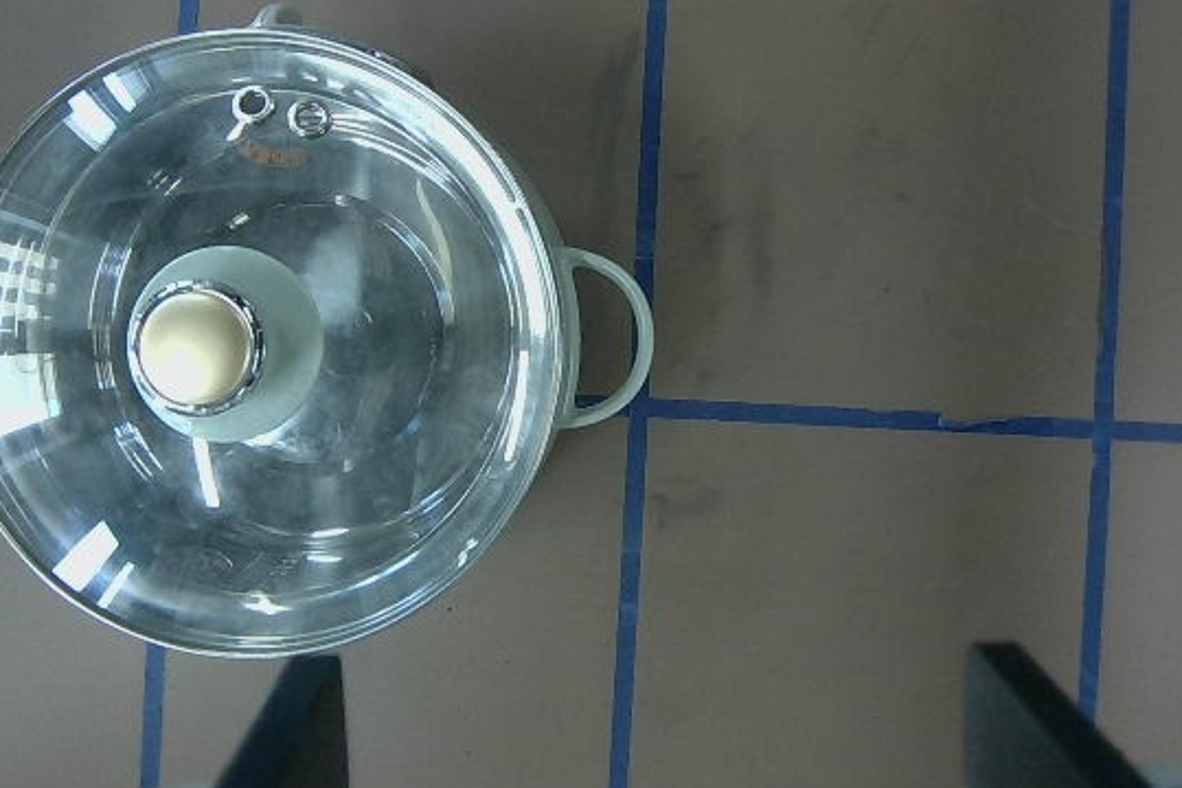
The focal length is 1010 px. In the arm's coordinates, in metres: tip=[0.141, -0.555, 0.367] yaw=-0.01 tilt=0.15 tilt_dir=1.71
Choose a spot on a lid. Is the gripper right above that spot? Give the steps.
Lid: at (251, 321)
Going straight down, the gripper lands at: (613, 443)
Gap right in the picture ~ -0.121 m
Gap up in the picture ~ 0.061 m
Picture right, in the arm's axes = (cos(yaw), sin(yaw)) = (cos(-0.01), sin(-0.01)) = (1.000, -0.010)
Picture up, in the arm's axes = (-sin(yaw), cos(yaw)) = (0.010, 1.000)
Move = gap right * picture right + gap up * picture up = -0.121 * (1.000, -0.010) + 0.061 * (0.010, 1.000) = (-0.120, 0.062) m
Goal = tip + move = (0.141, -0.555) + (-0.120, 0.062) = (0.021, -0.493) m
Length of the move = sqrt((-0.120)**2 + 0.062**2) = 0.135 m
Lined up (within 0.02 m)? 0.135 >= 0.02, so no
